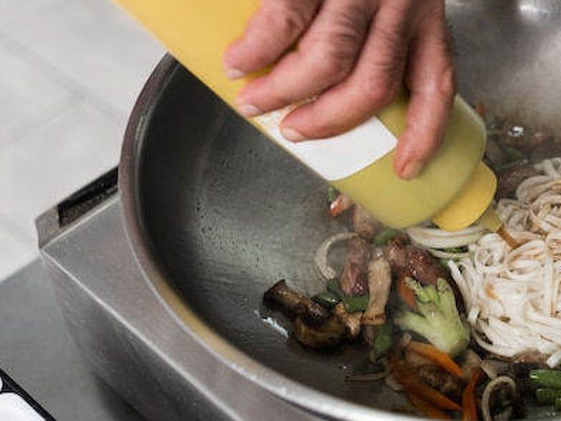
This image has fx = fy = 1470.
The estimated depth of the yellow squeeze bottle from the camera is 62 cm.
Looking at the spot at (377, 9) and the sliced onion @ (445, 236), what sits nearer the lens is the spot at (377, 9).
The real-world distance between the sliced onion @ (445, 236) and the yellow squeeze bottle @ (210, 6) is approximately 21 cm.
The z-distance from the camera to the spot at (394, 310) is 74 cm.
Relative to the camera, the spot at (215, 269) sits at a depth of 72 cm.
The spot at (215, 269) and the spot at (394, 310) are 9 cm apart.
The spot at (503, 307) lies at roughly 74 cm from the camera.
